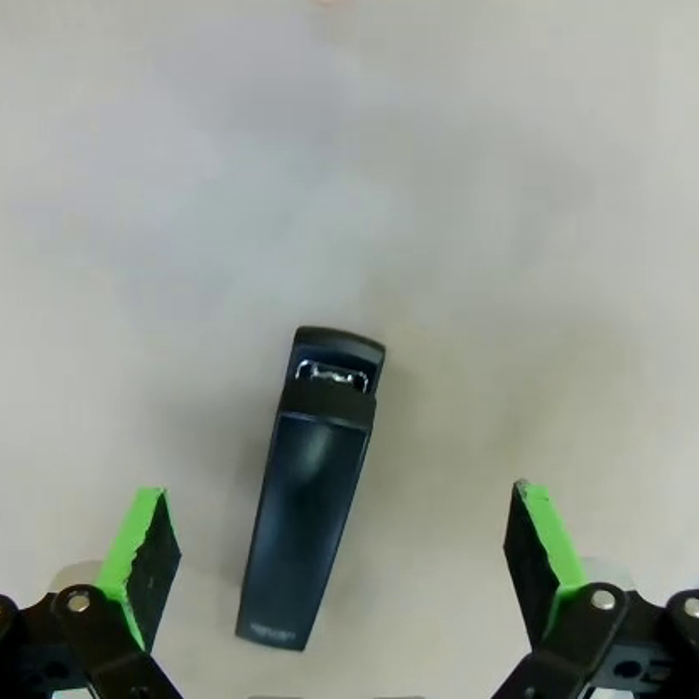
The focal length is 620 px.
[request] Judging by the image, how wide do you think the stapler is, in mm? Answer in JSON.
[reply] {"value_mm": 26}
[request] Say the depth of the stapler. (in mm) Answer in JSON.
[reply] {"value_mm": 174}
